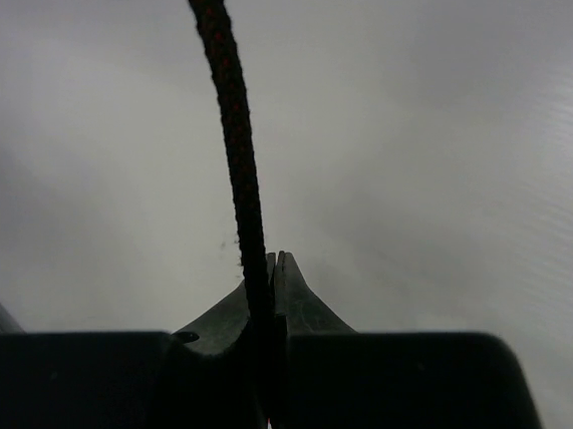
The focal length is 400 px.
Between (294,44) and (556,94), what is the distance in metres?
0.131

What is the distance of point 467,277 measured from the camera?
0.180 meters

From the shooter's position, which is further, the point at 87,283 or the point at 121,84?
the point at 87,283

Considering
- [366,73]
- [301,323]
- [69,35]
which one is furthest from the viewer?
[69,35]

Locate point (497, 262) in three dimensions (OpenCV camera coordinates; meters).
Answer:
(0.093, 0.021, 0.174)

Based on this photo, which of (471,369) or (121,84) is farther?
(121,84)

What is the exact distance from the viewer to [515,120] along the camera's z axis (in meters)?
0.167

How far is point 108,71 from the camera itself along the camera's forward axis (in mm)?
305

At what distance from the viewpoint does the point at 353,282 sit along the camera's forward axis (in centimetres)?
20.9

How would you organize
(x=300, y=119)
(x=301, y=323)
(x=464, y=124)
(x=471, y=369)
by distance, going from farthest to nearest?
(x=300, y=119), (x=464, y=124), (x=301, y=323), (x=471, y=369)

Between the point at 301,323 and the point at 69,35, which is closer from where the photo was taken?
the point at 301,323

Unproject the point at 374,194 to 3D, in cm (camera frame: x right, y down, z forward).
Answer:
(4.5, -1.0, 20.1)

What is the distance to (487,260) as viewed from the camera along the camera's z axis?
0.576 ft

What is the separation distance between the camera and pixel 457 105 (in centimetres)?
17.9

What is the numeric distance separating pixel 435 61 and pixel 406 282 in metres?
0.106

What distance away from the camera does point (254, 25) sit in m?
0.234

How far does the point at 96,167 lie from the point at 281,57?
183mm

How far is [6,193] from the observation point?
15.52 inches

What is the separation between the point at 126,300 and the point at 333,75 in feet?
0.739

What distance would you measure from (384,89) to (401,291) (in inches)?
3.97

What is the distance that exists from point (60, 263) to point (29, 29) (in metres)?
0.215

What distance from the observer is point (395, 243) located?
19.7 centimetres

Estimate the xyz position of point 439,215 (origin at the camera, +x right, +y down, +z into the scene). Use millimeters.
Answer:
(72, 0, 185)
